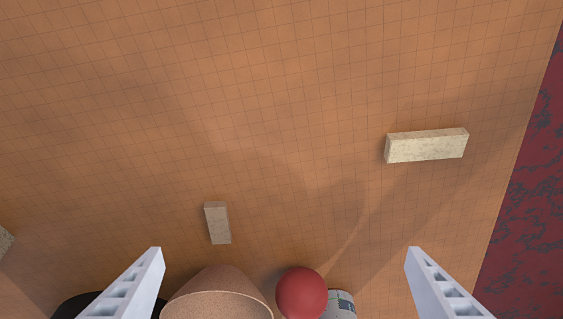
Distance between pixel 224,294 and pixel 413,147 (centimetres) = 27.2
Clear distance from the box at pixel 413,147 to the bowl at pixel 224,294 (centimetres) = 17.5
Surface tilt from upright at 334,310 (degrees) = 0
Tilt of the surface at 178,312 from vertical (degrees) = 32
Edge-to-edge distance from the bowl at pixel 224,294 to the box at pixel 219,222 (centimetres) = 3.1
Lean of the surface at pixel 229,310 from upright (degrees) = 35
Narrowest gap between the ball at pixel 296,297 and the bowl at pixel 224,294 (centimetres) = 0.8
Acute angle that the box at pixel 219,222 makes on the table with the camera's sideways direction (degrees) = 89
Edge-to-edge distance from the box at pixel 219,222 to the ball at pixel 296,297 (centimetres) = 6.9
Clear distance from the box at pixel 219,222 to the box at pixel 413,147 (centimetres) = 14.4
